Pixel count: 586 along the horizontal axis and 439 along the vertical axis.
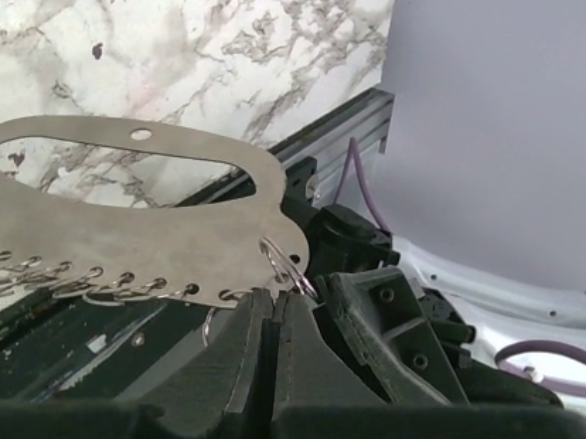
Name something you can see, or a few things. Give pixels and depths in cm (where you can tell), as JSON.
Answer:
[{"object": "flat silver-grey metal keys", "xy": [115, 220], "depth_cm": 18.6}, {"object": "small thin shiny wire keyring", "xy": [282, 262]}]

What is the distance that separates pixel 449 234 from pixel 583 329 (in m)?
0.363

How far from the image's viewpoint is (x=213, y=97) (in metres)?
0.448

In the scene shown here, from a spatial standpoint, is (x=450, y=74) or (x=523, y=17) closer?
(x=523, y=17)

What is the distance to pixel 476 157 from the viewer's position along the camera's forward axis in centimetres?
75.1

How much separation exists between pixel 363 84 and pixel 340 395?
2.136 ft

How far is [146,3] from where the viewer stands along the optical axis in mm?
353

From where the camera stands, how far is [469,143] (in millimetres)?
746

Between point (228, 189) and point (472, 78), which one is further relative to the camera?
point (472, 78)

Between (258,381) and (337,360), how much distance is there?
14mm

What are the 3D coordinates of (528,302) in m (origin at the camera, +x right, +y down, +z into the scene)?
(0.208, 0.073, 0.484)

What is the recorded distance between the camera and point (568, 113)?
2.179 feet

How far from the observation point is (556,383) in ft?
1.276

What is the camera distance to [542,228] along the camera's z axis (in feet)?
2.447

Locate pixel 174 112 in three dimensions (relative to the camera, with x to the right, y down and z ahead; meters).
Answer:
(-0.087, -0.079, 0.413)

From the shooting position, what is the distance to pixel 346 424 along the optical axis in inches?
1.28

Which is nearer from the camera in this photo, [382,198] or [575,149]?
[575,149]

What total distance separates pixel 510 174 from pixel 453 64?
0.165m
